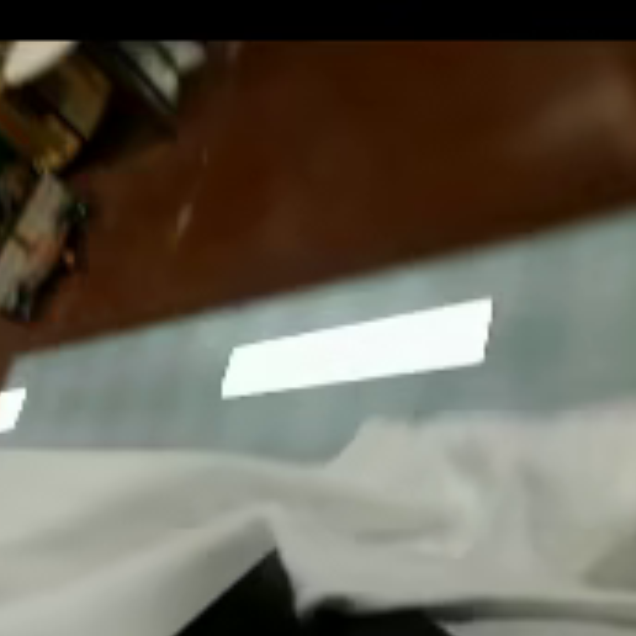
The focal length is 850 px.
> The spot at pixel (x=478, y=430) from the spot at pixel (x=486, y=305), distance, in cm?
They're about 9.5 cm apart.
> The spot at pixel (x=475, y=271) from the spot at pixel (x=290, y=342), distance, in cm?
They're about 17.0 cm apart.
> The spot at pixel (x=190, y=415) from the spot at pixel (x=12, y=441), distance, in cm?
They're about 26.6 cm apart.
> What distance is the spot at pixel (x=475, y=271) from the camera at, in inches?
Estimated at 23.8 in.
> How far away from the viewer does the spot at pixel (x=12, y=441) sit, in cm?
About 88.3 cm from the camera.
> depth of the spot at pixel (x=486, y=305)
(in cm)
Roughly 59.2 cm.
